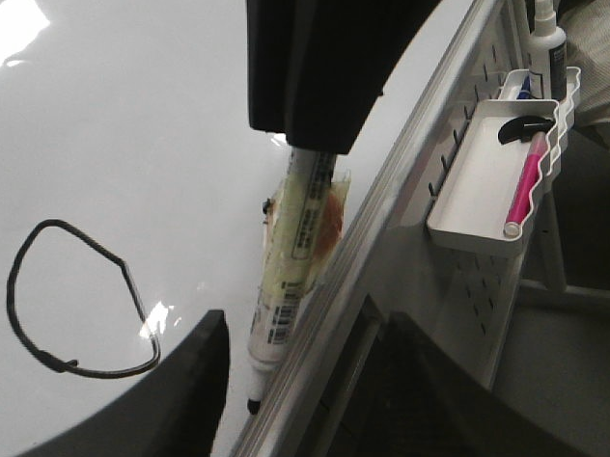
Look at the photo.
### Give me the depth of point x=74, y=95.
249 mm

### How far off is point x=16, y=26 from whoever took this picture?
250 mm

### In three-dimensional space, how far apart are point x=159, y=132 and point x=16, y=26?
91 mm

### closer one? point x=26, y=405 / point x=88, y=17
point x=26, y=405

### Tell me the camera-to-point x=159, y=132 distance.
262 mm

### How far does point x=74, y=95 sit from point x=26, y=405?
151 mm

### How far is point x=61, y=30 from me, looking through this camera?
259 mm

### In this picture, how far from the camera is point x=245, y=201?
269 mm

